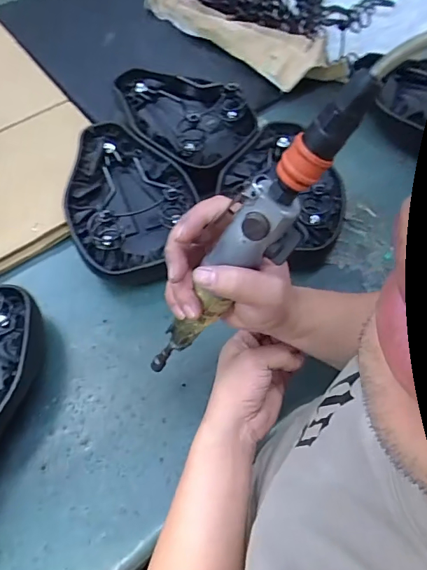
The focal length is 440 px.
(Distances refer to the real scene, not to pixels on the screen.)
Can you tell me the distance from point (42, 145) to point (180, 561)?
31.12 inches

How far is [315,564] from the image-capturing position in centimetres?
21.3

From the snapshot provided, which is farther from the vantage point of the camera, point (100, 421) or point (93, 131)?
point (93, 131)

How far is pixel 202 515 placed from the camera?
37.9 centimetres

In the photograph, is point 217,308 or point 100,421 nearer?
point 217,308

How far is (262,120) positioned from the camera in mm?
831

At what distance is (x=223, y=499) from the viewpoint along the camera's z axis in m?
0.385

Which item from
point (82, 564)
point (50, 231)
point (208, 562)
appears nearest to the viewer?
point (208, 562)

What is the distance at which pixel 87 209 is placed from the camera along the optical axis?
645 mm

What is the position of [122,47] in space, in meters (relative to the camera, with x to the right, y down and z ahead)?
(-0.214, -0.558, 1.033)

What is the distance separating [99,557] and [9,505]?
124 millimetres

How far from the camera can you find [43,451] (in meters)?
0.538

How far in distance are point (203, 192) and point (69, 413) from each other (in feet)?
1.332

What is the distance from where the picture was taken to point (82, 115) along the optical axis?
2.820 ft

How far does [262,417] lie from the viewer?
1.371 ft

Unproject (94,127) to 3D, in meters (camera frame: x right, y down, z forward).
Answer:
(-0.191, -0.252, 0.702)

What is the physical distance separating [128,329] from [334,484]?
420 millimetres

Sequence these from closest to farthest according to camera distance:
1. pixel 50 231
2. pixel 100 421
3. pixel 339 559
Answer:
pixel 339 559, pixel 100 421, pixel 50 231

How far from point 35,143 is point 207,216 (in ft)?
2.252

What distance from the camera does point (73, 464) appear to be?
523 mm

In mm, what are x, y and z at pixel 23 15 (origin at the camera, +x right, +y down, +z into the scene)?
(-460, -653, 1061)

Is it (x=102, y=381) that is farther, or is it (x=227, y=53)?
(x=227, y=53)

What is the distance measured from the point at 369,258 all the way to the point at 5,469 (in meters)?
0.566
